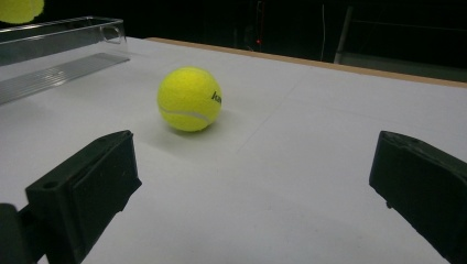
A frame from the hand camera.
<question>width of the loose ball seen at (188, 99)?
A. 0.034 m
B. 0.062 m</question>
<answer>B</answer>
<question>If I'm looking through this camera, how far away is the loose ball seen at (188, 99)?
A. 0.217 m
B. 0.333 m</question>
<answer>A</answer>
